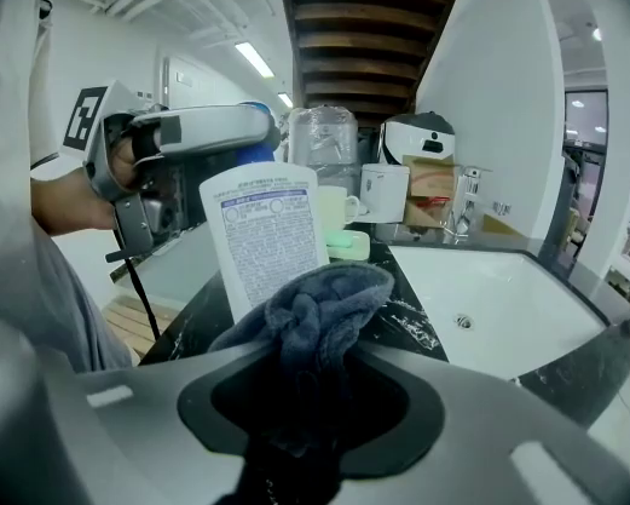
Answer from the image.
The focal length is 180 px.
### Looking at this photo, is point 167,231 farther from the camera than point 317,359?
Yes

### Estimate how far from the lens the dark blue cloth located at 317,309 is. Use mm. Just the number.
91

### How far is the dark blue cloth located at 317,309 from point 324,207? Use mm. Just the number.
306

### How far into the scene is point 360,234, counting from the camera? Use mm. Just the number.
353

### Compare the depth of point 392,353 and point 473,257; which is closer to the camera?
point 392,353

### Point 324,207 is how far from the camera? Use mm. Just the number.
371

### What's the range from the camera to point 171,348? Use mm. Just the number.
144

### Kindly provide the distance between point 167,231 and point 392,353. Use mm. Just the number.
190

